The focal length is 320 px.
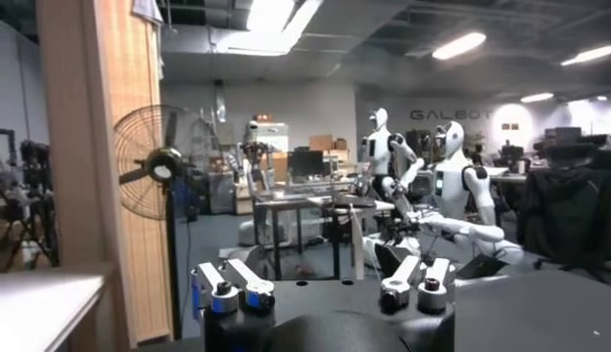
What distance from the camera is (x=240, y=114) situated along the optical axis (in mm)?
7484

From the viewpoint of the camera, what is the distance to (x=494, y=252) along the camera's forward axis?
2.004 m

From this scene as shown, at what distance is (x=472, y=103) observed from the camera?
25.290ft

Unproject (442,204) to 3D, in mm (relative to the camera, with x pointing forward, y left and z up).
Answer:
(2008, -877, -175)

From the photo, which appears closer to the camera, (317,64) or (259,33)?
(259,33)

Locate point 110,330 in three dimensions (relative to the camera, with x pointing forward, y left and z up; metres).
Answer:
(1.001, 0.631, -0.493)

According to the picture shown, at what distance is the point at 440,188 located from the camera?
78.49 inches

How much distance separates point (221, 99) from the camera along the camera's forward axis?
744.9cm

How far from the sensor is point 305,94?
301.68 inches

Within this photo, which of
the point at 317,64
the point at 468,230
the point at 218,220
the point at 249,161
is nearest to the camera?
the point at 468,230

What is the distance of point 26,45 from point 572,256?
8.612 metres

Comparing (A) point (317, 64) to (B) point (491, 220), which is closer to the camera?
(B) point (491, 220)

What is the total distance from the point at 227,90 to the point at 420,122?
15.517ft

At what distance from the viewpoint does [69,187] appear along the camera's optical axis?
128.7 centimetres

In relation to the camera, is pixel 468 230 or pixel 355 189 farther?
pixel 355 189

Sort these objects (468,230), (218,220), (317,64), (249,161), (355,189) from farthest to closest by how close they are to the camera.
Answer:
1. (317,64)
2. (218,220)
3. (249,161)
4. (355,189)
5. (468,230)

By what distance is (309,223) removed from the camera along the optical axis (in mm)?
4196

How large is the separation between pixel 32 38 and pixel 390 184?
740.0 cm

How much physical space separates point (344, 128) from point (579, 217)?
19.373 feet

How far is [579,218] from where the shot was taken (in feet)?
7.119

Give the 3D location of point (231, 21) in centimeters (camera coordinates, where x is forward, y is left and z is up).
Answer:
(593.8, 141.9, 294.7)

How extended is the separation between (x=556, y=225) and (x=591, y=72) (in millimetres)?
8361

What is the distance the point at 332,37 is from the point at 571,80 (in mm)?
6632
